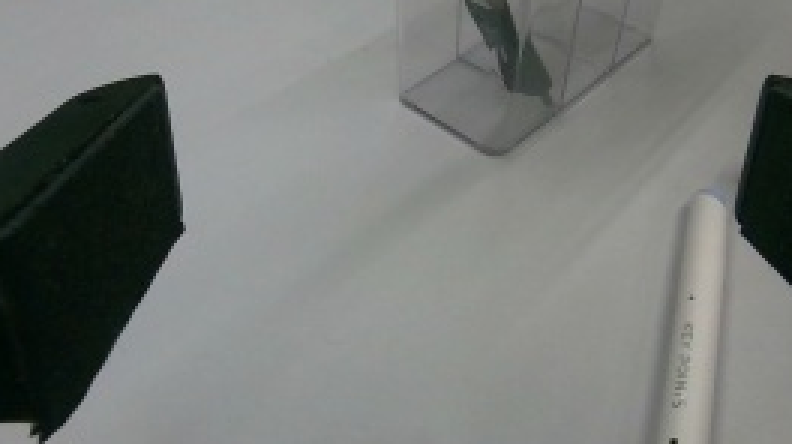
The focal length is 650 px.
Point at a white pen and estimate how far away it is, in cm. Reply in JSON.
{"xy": [688, 352], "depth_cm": 18.6}
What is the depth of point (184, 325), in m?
0.207
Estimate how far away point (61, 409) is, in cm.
6.5
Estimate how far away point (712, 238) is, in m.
0.217
